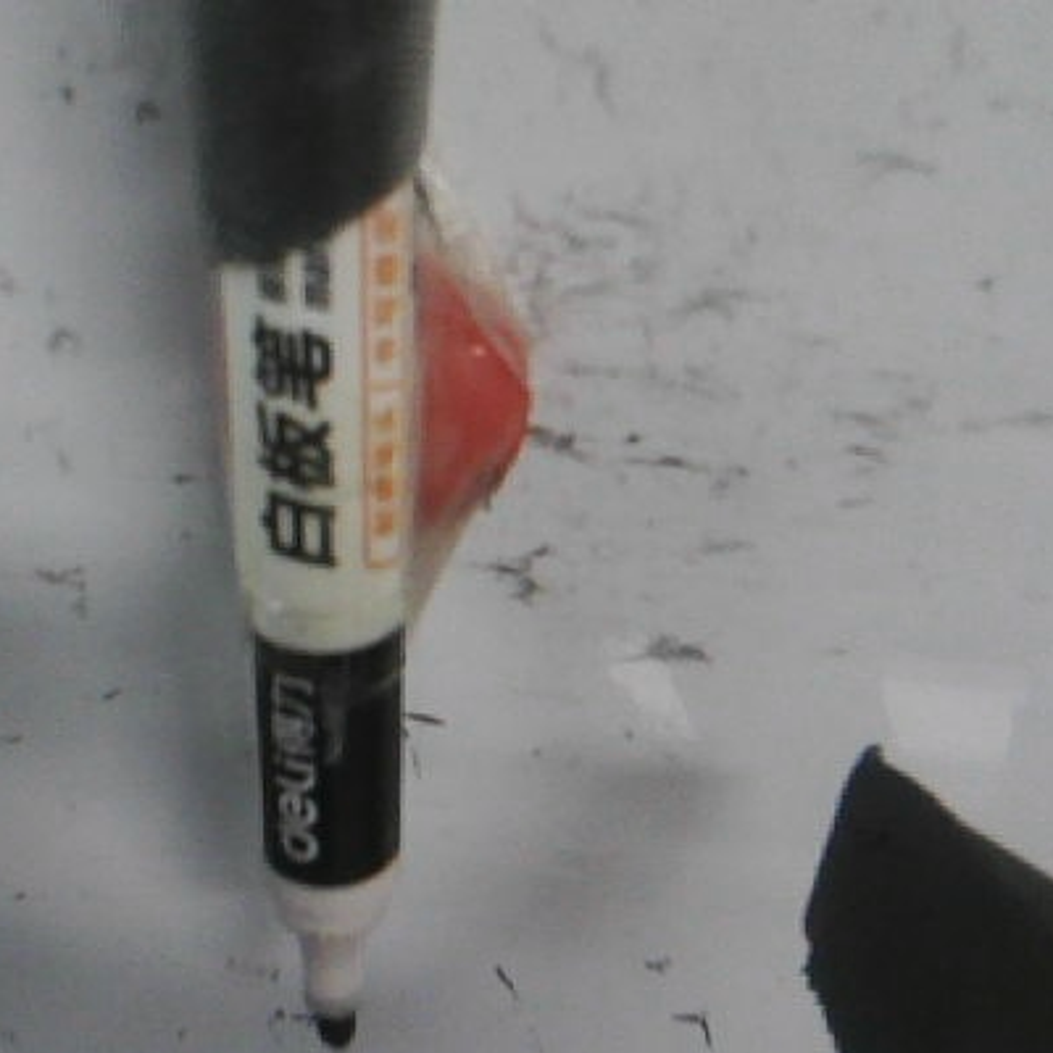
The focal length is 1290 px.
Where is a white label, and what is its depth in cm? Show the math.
Pixel: (317, 322)
Edges: (229, 421), (411, 417)
Apparent size = √((411 − 229)² + (421 − 417)²) = 182 px
Physical size ≈ 1.5 cm
Distance = focal length × physical size / apparent size = 1290 × 1.5 / 182 = 10.6 cm
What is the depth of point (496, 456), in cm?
12.0
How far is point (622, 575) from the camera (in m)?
0.14
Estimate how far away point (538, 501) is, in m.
0.13
